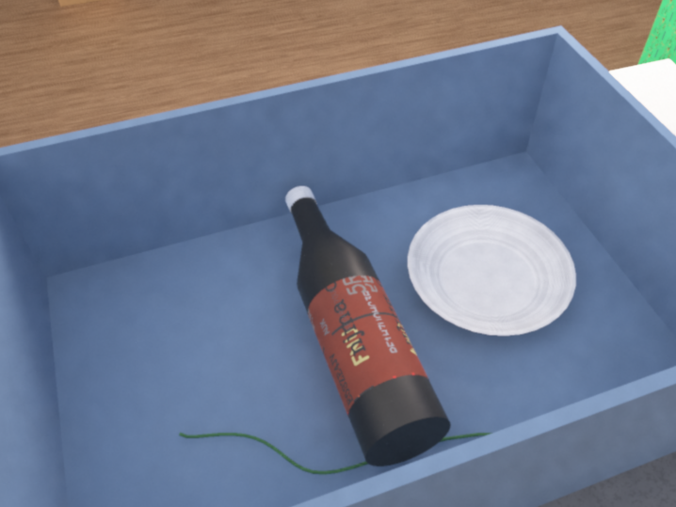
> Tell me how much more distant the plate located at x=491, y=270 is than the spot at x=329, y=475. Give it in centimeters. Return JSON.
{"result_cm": 13.4}
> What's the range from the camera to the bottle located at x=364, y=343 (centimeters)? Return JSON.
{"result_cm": 56.6}
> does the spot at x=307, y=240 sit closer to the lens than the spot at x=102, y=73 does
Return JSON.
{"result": true}
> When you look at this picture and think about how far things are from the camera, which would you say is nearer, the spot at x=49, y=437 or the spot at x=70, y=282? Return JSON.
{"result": "spot at x=49, y=437"}
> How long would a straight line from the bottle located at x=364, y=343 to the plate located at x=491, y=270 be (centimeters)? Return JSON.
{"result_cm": 20.8}
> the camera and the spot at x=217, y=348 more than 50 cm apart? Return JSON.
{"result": true}
